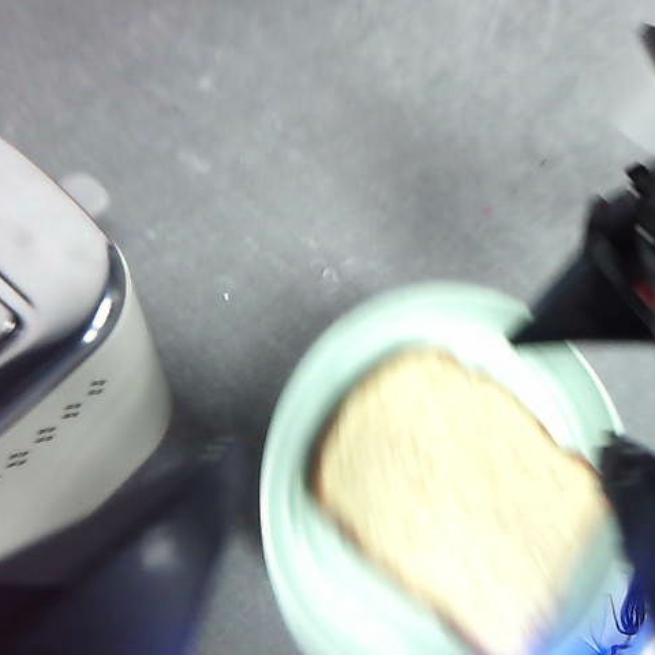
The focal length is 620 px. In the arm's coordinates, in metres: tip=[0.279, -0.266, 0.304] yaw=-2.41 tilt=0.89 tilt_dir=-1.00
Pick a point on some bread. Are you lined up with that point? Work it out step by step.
Bread: pixel (435, 471)
Spot straight below the gripper: (353, 565)
Offset right in the picture ≈ 0.031 m
Offset up in the picture ≈ 0.035 m
Picture right, in the arm's axes = (cos(yaw), sin(yaw)) = (cos(-2.41), sin(-2.41)) = (-0.744, -0.668)
Picture up, in the arm's axes = (-sin(yaw), cos(yaw)) = (0.668, -0.744)
Move = offset right × picture right + offset up × picture up = 0.031 × (-0.744, -0.668) + 0.035 × (0.668, -0.744) = (0.000, -0.047) m
Goal = tip + move = (0.279, -0.266) + (0.000, -0.047) = (0.279, -0.313) m
Distance to move = √(0.000² + (-0.047)²) = 0.047 m
Lined up (within 0.02 m)? 0.047 ≥ 0.02, so no
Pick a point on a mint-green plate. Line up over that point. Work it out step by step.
Mint-green plate: pixel (339, 603)
Spot straight below the gripper: (353, 565)
Offset right in the picture ≈ -0.004 m
Offset up in the picture ≈ -0.013 m
Picture right, in the arm's axes = (cos(yaw), sin(yaw)) = (cos(-2.41), sin(-2.41)) = (-0.744, -0.668)
Picture up, in the arm's axes = (-sin(yaw), cos(yaw)) = (0.668, -0.744)
Move = offset right × picture right + offset up × picture up = -0.004 × (-0.744, -0.668) + (-0.013) × (0.668, -0.744) = (-0.006, 0.012) m
Goal = tip + move = (0.279, -0.266) + (-0.006, 0.012) = (0.273, -0.254) m
Distance to move = √((-0.006)² + 0.012²) = 0.013 m
Lined up already (within 0.02 m)? 0.013 < 0.02, so yes
